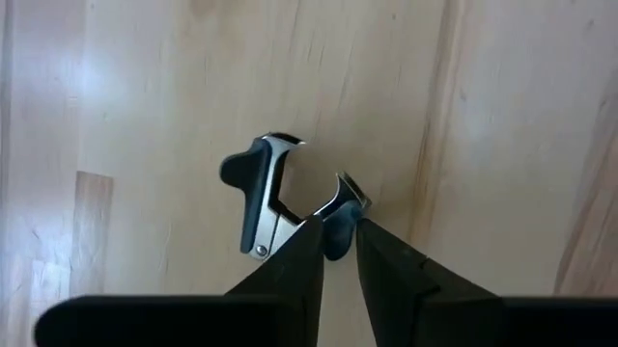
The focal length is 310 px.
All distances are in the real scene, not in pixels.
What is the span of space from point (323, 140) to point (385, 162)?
0.027 m

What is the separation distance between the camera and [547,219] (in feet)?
0.374

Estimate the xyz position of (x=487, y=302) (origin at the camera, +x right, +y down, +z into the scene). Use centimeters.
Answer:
(2.2, 1.6, 3.9)

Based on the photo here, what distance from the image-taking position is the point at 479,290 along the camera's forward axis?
60 mm

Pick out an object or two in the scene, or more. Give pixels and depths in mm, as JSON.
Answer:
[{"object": "stapler remover", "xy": [335, 243], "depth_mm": 121}]

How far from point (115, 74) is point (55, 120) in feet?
0.140

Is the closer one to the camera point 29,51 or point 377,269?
point 377,269

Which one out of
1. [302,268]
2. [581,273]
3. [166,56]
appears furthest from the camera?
[166,56]

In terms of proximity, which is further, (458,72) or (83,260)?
(83,260)

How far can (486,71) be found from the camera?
116mm

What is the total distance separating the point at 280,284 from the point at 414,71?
9.7 centimetres

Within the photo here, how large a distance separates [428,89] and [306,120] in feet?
0.162

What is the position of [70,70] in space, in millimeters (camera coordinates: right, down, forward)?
(-118, -52, 152)

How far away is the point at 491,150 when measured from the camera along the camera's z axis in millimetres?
116

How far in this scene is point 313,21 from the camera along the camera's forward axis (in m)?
0.127

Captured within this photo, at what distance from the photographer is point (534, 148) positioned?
0.370ft

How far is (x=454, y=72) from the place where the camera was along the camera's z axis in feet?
0.386

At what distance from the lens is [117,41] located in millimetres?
146
